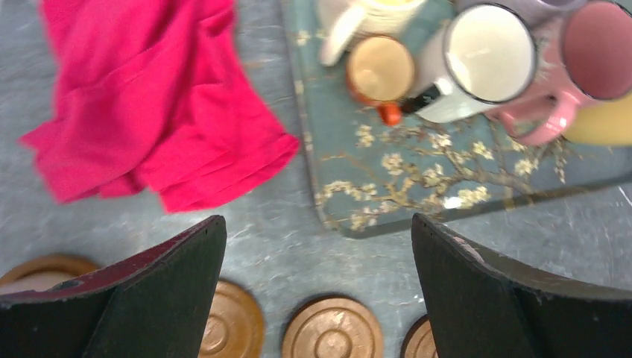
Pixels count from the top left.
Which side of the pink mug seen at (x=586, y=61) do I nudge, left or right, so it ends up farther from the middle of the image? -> left
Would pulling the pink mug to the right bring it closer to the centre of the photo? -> no
